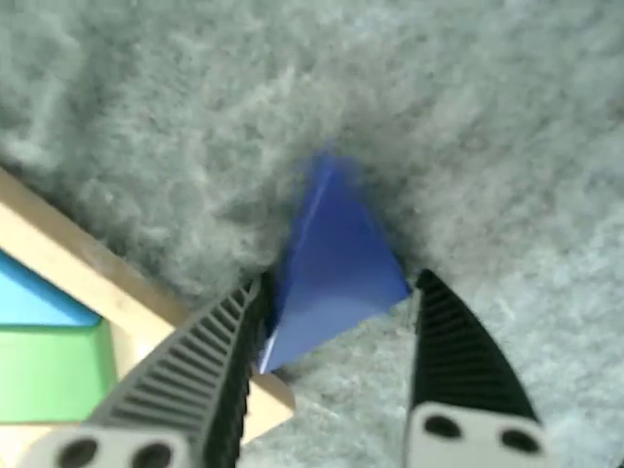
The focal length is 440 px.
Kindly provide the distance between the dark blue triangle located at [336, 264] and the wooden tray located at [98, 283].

Roughly 5.5 centimeters in a straight line.

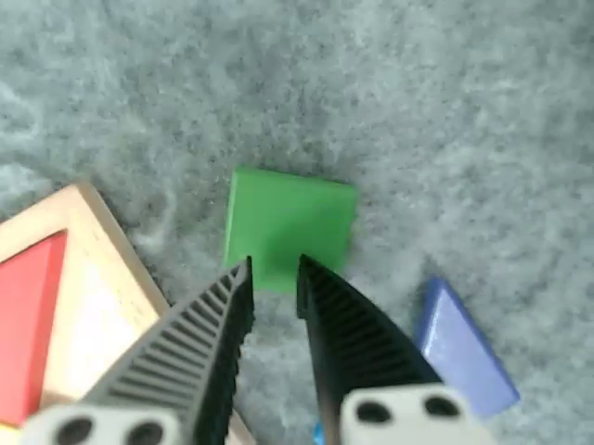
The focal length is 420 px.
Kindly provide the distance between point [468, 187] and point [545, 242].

Roughly 2.9 centimeters in a straight line.

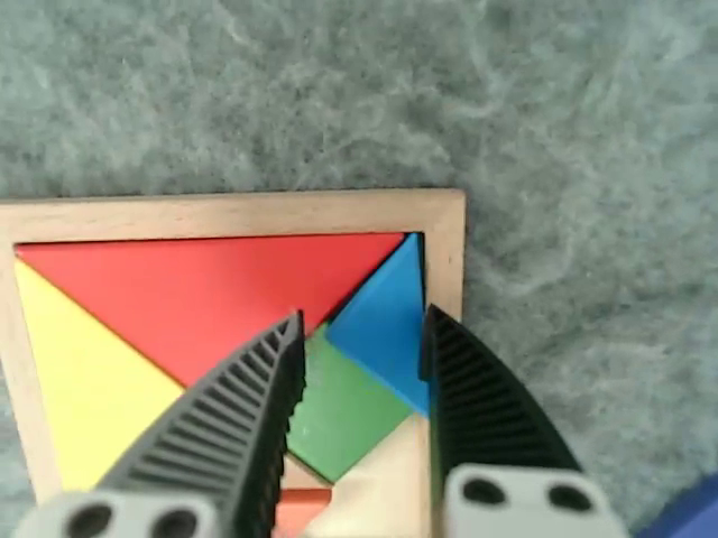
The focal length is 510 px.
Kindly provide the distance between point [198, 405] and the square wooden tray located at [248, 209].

Roughly 5.0 centimeters in a straight line.

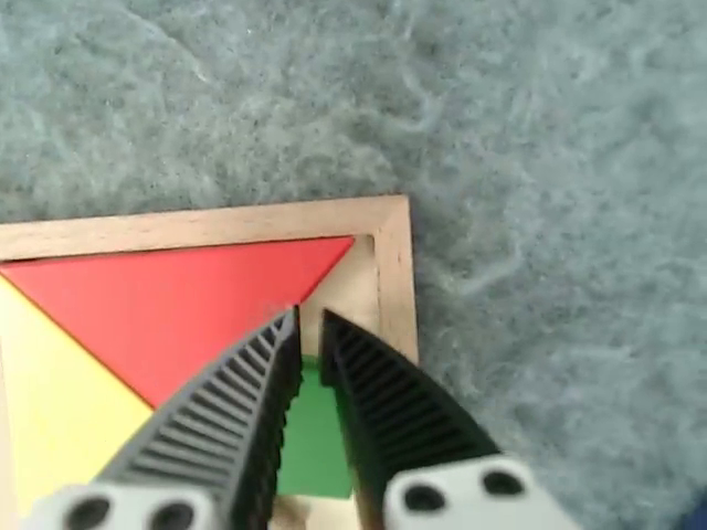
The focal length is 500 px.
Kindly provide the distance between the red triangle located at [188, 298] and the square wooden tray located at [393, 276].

Roughly 5.5 centimeters in a straight line.

